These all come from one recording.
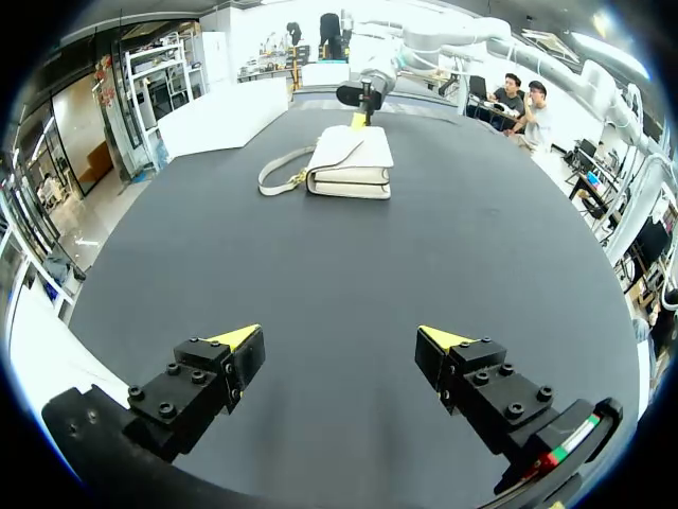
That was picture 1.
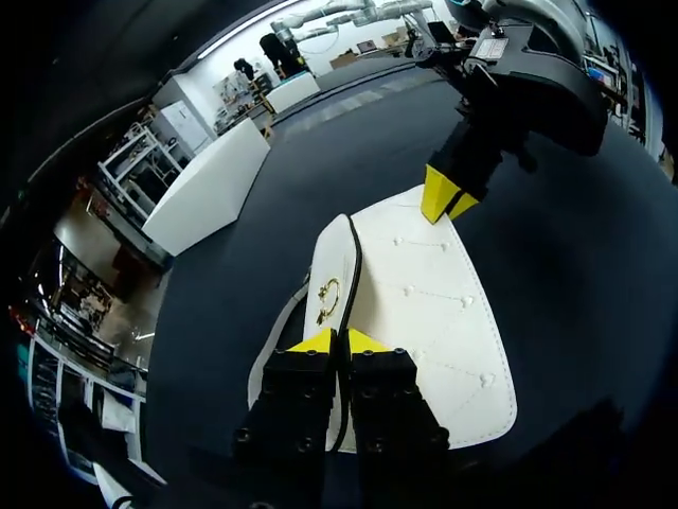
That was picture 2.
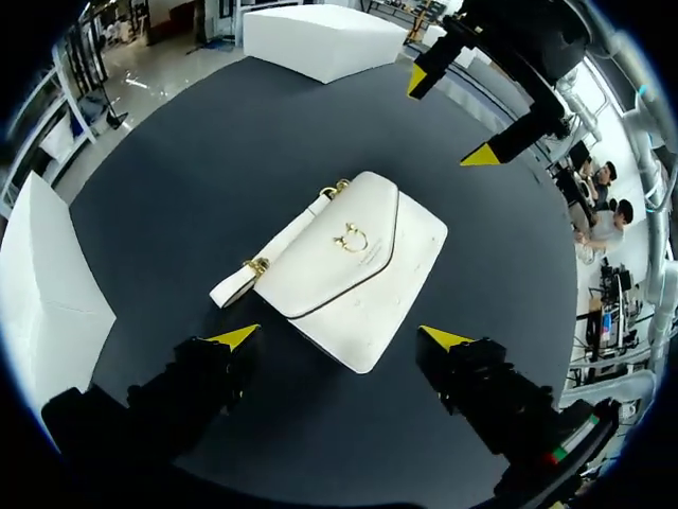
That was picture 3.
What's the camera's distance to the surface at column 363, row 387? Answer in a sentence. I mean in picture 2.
The camera is 0.071 m from the surface at column 363, row 387.
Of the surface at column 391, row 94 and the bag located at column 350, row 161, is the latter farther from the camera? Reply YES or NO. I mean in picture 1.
NO.
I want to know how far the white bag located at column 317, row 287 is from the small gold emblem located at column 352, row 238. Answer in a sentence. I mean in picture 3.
It comes to 0.063 m.
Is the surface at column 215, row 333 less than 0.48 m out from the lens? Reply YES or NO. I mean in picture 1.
YES.
